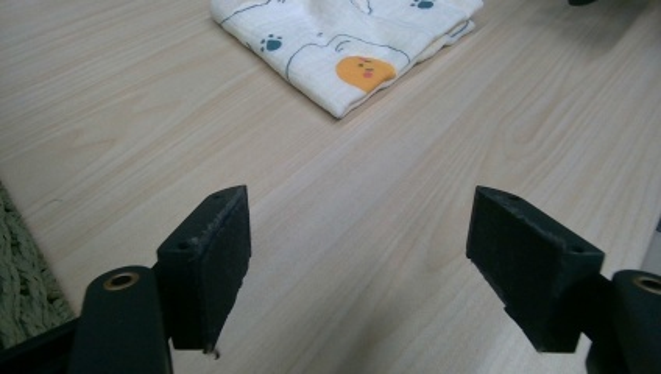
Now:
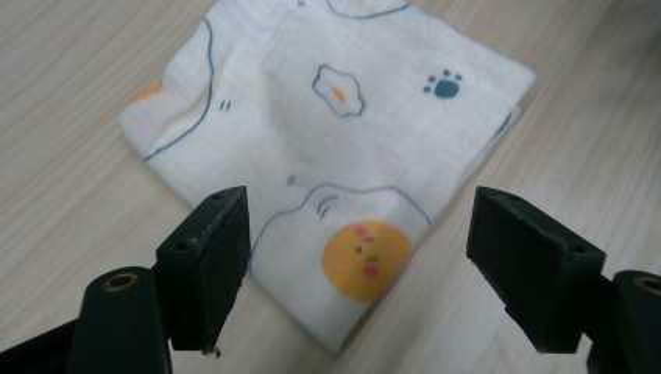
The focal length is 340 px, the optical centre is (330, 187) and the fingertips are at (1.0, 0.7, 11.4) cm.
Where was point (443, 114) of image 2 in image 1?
[422, 15]
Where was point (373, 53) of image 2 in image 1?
out of view
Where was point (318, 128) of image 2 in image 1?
[341, 12]
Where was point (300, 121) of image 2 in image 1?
[329, 6]
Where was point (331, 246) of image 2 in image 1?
[343, 62]
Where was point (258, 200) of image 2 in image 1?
[297, 38]
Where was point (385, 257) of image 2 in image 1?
[378, 70]
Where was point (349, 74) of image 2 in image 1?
out of view
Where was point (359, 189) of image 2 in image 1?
[364, 40]
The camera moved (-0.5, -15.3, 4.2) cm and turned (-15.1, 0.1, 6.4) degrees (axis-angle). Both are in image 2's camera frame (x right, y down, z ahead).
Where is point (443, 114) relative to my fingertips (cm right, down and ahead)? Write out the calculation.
Match in image 1: (422, 15)
Lens distortion: small
Corrected for the turn = (422, 15) rotated by (15.1, -0.1, -6.4) degrees = (411, -130)
Parallax in y = -130 - 114 = -244 px
Pixels from centre = -130 - 187 = -317 px
Depth = (focal length · move down - pixels from centre · move ahead) / parallax = (340 · (-15.3) - (-317) · 4.2) / (-244) = (-5202 - (-1331.4)) / (-244) = -3870.6 / (-244) = 15.9 cm
Right of the camera = (x - centre x) · depth / focal length = (443 - 330) · 15.9 / 340 = 5.3 cm
Down from the camera = (y - centre y) · depth / focal length = (114 - 187) · 15.9 / 340 = -3.4 cm
Offset = (right, down, depth) - fingertips = (5.3, -3.4, 15.9) - (1.0, 0.7, 11.4) = (4.3, -4.1, 4.5) cm
Between the fingers? no
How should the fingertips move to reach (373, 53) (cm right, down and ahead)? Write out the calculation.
Match in image 1: out of view, so can't triangulate
Depth by eye ≈ 17.0 cm
Right of the camera = (x - centre x) · depth / focal length = (373 - 330) · 17.0 / 340 = 2.1 cm
Down from the camera = (y - centre y) · depth / focal length = (53 - 187) · 17.0 / 340 = -6.7 cm
Offset = (right, down, depth) - fingertips = (2.1, -6.7, 17.0) - (1.0, 0.7, 11.4) = (1.1, -7.4, 5.6) cm
Between the fingers? no
